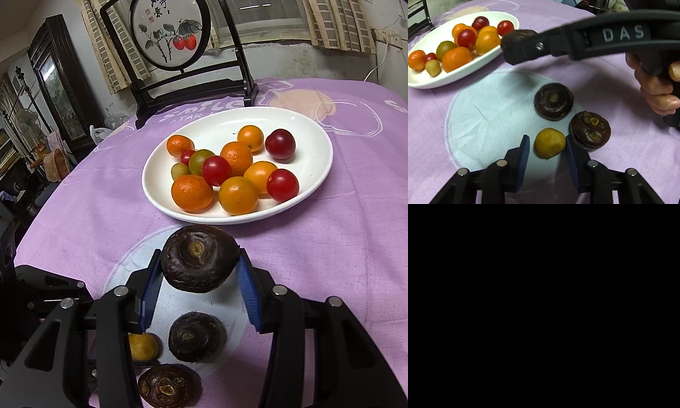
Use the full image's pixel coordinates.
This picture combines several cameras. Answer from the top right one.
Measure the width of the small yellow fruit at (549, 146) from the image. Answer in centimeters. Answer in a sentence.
My estimate is 2.7 centimetres.
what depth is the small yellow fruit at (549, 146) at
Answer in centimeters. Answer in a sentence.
Its depth is about 10.8 centimetres.
